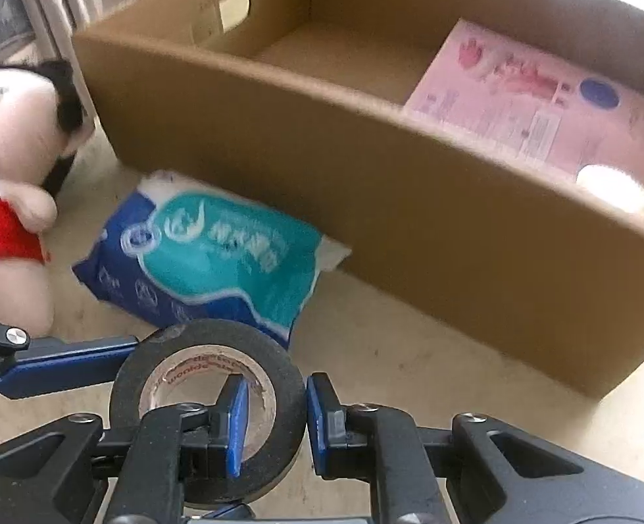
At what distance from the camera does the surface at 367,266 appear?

approx. 10.7 in

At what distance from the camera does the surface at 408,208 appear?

approx. 8.7 in

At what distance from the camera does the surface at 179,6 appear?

approx. 13.3 in

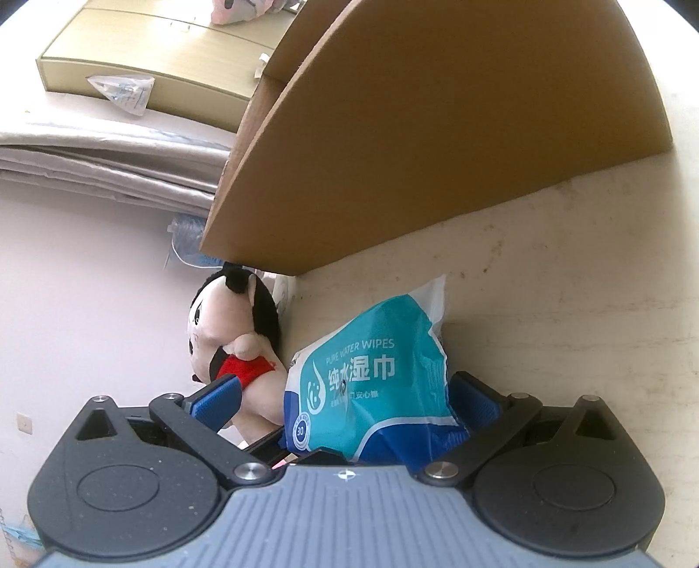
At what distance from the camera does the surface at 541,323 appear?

approx. 5.2 in

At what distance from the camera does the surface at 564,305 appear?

approx. 4.9 in

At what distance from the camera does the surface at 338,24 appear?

approx. 2.7 in

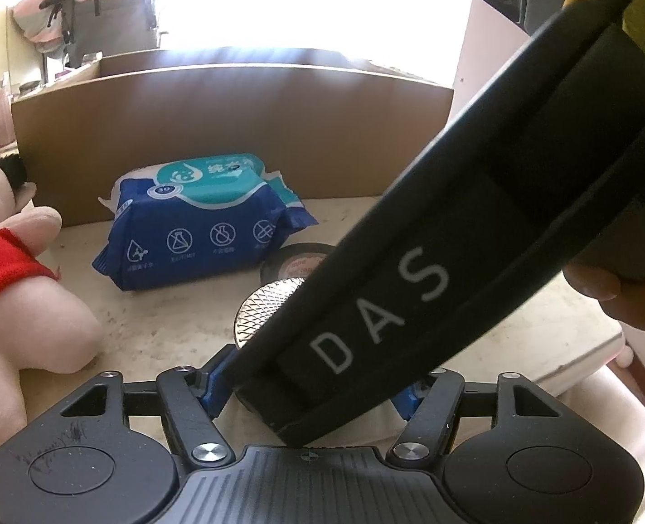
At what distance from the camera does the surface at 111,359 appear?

approx. 6.4 in

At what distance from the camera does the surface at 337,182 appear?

approx. 12.3 in

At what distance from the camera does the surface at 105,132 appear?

approx. 8.1 in

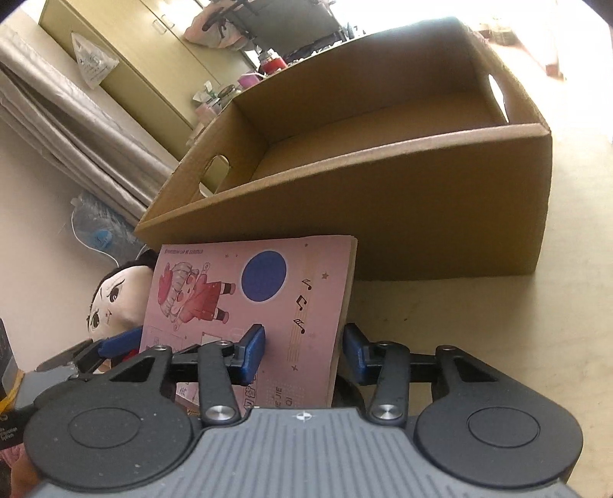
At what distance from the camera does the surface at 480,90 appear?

approx. 9.9 in

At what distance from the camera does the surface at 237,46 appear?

approx. 47.8 in

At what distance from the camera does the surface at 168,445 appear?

approx. 1.7 in

